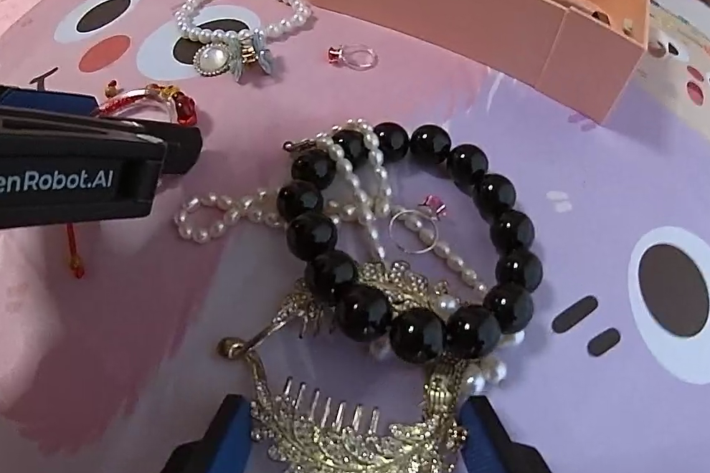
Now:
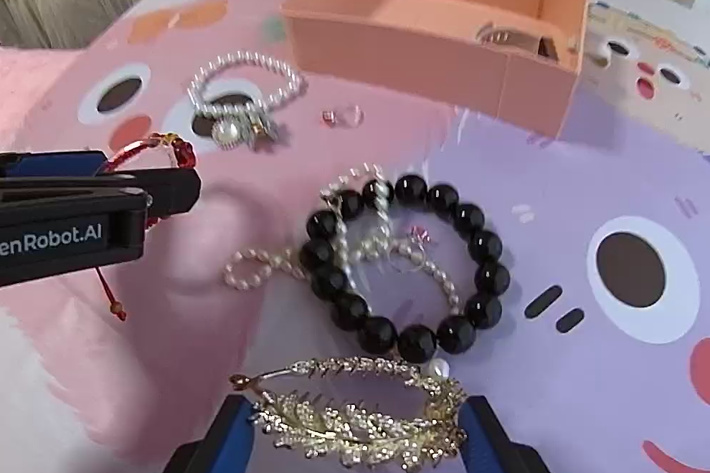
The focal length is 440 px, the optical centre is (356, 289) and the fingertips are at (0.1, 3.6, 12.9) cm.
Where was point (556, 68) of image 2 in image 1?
[621, 37]
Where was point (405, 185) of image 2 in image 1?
[424, 136]
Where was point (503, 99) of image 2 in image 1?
[547, 66]
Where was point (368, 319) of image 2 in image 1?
[355, 288]
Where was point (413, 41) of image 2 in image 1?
out of view
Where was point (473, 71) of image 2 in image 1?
[518, 28]
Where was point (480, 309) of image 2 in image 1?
[506, 306]
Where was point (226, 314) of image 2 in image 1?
[172, 271]
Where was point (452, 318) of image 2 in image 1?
[472, 308]
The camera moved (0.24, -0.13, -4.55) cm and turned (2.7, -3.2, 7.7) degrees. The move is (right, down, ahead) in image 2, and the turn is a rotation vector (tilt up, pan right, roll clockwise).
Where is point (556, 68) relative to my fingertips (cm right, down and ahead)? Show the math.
In image 1: (621, 37)
Lens distortion: too large to triangulate
Depth ≈ 17.3 cm
Right of the camera ≈ 9.5 cm
Down from the camera ≈ -10.5 cm
From the fingertips = (right, down, depth) − fingertips = (9.5, -10.5, 17.3) − (0.1, 3.6, 12.9) = (9.4, -14.1, 4.4) cm
Between the fingers? no
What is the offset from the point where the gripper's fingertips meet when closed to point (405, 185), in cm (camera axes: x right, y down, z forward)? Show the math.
In image 1: (424, 136)
Lens distortion: too large to triangulate
Depth ≈ 19.5 cm
Right of the camera = (x − centre x) × depth ÷ focal length = (405 − 356) × 19.5 ÷ 440 = 2.2 cm
Down from the camera = (y − centre y) × depth ÷ focal length = (185 − 289) × 19.5 ÷ 440 = -4.6 cm
From the fingertips = (right, down, depth) − fingertips = (2.2, -4.6, 19.5) − (0.1, 3.6, 12.9) = (2.1, -8.2, 6.6) cm
Between the fingers? no
